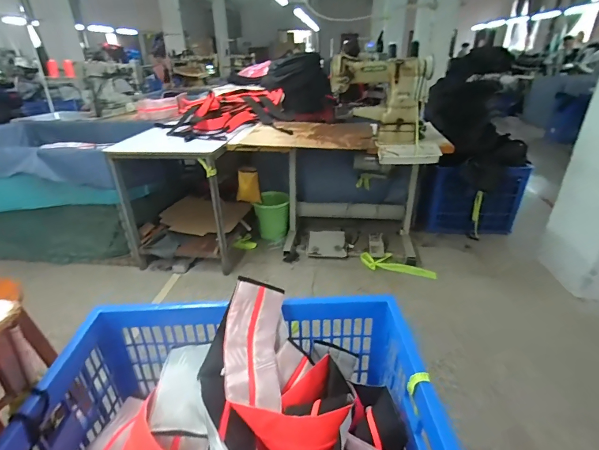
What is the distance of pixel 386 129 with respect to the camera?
159.9cm

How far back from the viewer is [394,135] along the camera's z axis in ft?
5.202

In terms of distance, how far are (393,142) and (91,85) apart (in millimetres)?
2170

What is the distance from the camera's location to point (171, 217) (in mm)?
1998

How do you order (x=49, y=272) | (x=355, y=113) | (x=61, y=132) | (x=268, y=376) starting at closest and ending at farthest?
1. (x=268, y=376)
2. (x=355, y=113)
3. (x=49, y=272)
4. (x=61, y=132)

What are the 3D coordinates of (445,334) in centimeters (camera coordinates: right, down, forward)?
(69.6, 52.1, 158.9)

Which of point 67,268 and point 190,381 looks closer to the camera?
point 190,381

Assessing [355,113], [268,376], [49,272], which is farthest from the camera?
[49,272]

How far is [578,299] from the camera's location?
159.5cm

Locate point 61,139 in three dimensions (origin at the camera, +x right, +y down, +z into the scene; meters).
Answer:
(-1.604, -0.579, 2.262)

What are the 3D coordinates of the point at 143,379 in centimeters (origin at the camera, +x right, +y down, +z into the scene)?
(-45.3, 44.9, 97.7)

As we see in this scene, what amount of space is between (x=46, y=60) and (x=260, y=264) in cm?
187.4

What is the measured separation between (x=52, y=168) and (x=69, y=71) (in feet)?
3.218

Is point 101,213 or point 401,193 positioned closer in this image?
point 101,213

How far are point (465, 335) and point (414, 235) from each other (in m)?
0.681

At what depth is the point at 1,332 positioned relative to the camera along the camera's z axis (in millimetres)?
620

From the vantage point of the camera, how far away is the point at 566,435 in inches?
42.22

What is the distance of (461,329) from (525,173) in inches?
40.42

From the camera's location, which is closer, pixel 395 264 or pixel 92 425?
pixel 92 425

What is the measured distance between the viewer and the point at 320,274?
6.069ft

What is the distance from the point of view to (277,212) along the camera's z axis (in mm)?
2068

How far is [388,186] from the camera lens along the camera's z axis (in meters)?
1.993

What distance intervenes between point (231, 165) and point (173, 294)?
1.031m
